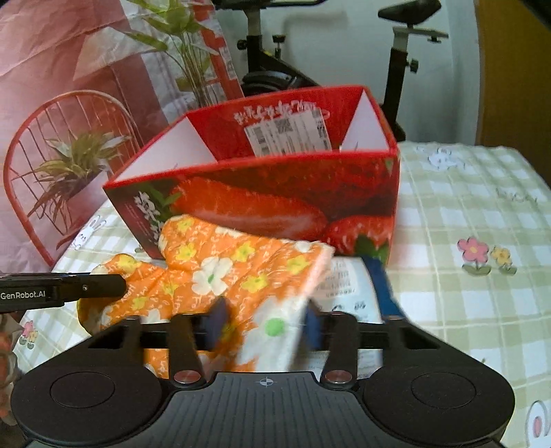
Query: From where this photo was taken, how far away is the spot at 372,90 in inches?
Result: about 39.0 in
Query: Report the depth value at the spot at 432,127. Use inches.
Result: about 38.0 in
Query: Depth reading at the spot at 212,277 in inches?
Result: about 7.0 in
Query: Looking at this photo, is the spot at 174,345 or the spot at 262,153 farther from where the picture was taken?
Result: the spot at 262,153
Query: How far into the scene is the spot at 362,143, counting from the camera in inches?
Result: about 10.2 in
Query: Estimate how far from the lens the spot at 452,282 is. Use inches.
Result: about 8.0 in
